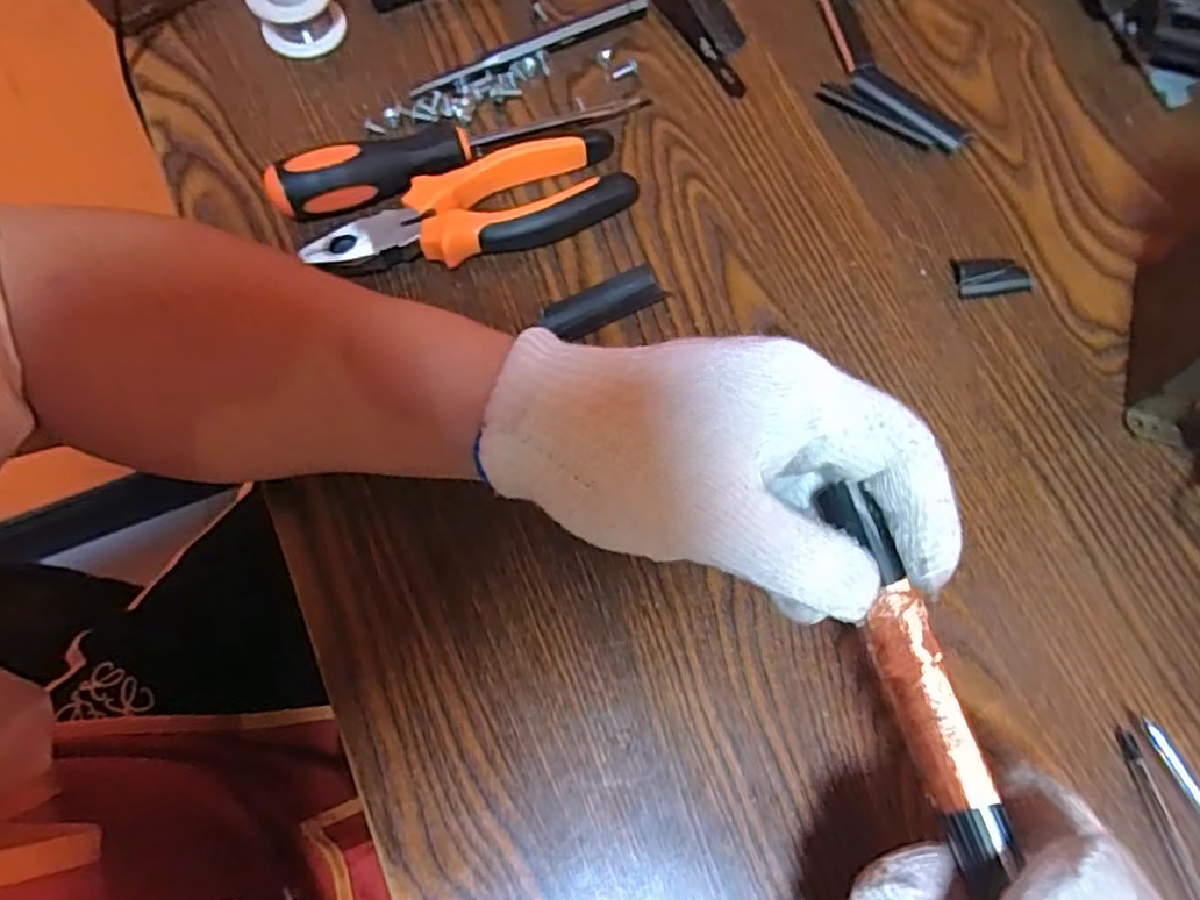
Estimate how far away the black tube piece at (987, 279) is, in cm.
35.2
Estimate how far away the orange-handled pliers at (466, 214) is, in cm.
34.3
